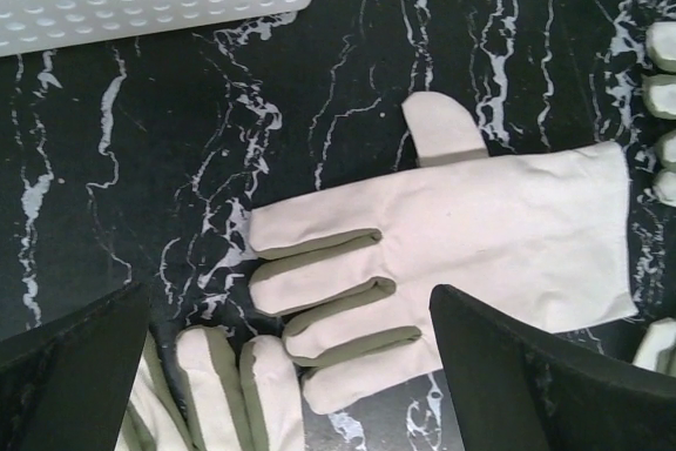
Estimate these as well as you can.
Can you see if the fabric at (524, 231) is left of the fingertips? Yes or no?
no
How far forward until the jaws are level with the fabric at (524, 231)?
12 centimeters
